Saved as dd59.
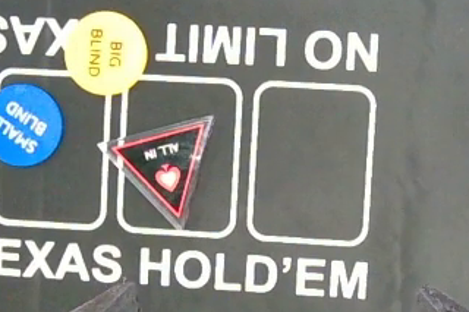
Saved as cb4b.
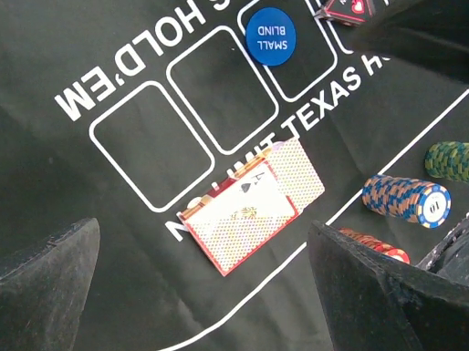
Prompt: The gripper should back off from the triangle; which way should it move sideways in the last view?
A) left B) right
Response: A)

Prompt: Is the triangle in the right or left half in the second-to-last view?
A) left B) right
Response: A)

